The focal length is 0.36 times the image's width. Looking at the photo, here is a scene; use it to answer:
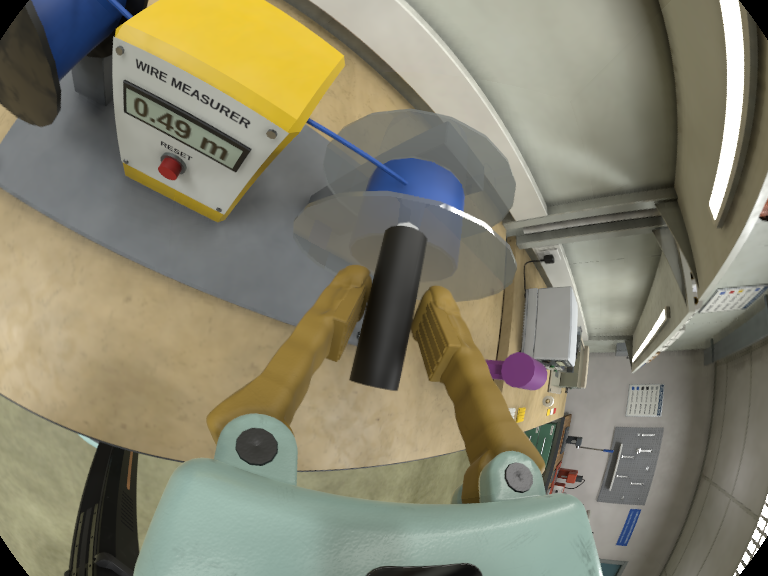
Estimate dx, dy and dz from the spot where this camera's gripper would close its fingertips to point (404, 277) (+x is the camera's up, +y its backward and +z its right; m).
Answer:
(0.011, 0.017, 0.005)

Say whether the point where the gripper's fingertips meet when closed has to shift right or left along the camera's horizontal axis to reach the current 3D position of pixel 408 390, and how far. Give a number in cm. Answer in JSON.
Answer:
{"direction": "right", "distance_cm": 3.9}

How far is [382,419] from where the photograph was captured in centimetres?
41.0

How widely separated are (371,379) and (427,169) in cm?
15.1

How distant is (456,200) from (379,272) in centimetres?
10.8

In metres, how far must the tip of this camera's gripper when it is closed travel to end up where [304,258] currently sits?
0.215

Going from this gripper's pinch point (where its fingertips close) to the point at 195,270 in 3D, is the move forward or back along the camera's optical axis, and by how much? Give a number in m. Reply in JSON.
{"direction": "forward", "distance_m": 0.094}

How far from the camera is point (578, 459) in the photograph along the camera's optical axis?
84.11 inches

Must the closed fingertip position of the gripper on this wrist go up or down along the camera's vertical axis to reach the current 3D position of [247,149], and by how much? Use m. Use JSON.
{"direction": "up", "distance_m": 0.086}

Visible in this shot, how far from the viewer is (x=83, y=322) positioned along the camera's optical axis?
0.148 meters

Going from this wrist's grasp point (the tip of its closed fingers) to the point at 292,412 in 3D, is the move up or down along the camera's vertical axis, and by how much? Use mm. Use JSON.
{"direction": "down", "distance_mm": 29}

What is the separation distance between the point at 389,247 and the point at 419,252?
0.046 feet

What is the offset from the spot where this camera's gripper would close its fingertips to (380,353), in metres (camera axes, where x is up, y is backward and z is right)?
(-0.019, 0.026, -0.006)

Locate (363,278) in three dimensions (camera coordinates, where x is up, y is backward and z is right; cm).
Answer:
(0.4, -11.9, -0.9)

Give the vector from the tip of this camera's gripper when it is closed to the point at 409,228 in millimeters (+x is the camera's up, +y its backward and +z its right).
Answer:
(35, 9, 8)

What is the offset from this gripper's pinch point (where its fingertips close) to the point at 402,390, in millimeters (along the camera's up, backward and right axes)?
(-168, -311, 27)

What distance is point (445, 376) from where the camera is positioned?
105mm

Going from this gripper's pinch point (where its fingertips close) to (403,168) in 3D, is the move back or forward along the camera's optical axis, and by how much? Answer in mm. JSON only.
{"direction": "forward", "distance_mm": 52}

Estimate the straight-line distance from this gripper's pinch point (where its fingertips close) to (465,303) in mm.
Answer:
511

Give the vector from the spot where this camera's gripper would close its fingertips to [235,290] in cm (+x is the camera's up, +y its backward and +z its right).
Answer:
(0.4, -12.4, -15.9)
